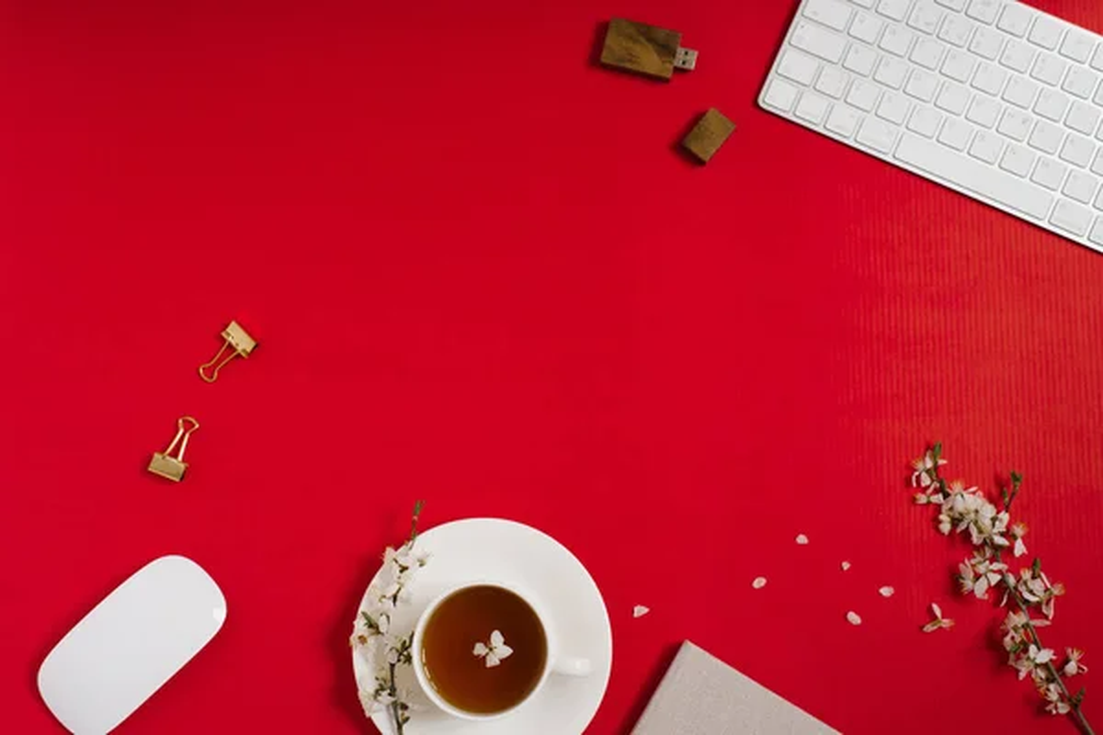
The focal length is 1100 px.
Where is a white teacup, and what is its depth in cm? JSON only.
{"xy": [548, 660], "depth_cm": 57.6}
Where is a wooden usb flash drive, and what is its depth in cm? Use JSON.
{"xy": [646, 50], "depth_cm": 64.6}
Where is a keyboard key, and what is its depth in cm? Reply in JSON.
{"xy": [973, 177], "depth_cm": 64.3}
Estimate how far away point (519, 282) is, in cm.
64.5
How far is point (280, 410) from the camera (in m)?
0.633
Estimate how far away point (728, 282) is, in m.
0.648
